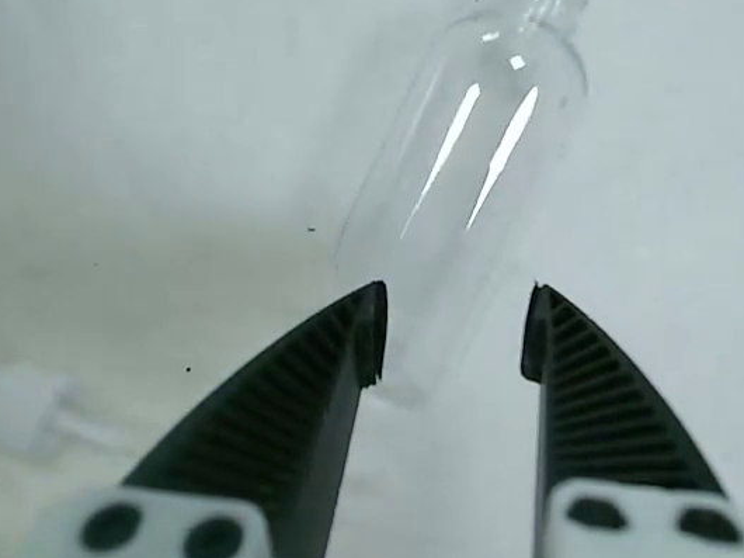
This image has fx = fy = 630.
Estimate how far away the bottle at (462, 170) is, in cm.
18.9
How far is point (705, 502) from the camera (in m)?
0.08
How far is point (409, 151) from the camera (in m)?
0.19
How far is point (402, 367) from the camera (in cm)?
19.1
